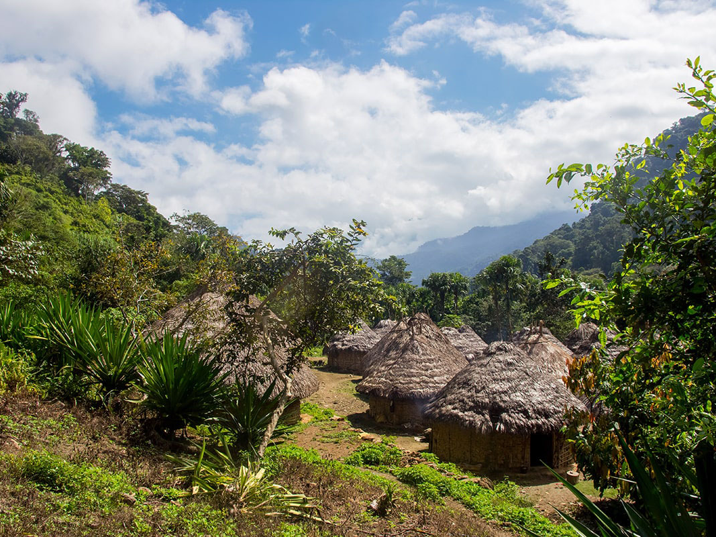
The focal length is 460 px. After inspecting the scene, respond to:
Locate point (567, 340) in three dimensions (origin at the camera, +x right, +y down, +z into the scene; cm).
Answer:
(999, 344, 2169)

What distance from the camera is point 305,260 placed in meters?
7.82

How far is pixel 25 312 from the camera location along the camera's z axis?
841cm

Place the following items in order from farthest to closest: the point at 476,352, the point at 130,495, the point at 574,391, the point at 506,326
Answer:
1. the point at 506,326
2. the point at 476,352
3. the point at 574,391
4. the point at 130,495

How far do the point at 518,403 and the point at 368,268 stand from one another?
18.3 ft

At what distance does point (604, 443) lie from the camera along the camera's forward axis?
677 centimetres

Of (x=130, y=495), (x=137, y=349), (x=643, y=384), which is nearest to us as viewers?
(x=643, y=384)

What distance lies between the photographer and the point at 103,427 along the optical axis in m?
6.49

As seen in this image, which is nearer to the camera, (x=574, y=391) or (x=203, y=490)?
(x=203, y=490)

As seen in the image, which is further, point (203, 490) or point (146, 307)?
point (146, 307)

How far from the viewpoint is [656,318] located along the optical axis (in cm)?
281

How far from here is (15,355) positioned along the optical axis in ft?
23.2

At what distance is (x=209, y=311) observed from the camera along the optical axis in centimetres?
1053

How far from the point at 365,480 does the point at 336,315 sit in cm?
273

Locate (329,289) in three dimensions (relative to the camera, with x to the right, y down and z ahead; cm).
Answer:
(-50, 37, 802)

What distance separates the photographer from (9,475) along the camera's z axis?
14.5 ft

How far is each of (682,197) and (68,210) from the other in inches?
1778

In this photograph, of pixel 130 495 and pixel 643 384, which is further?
pixel 130 495

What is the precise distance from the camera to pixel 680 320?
9.13 ft

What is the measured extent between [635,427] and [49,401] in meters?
7.45

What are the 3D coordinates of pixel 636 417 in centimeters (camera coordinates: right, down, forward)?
(241, 129, 393)

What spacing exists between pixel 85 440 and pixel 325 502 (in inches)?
126

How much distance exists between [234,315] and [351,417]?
815 centimetres
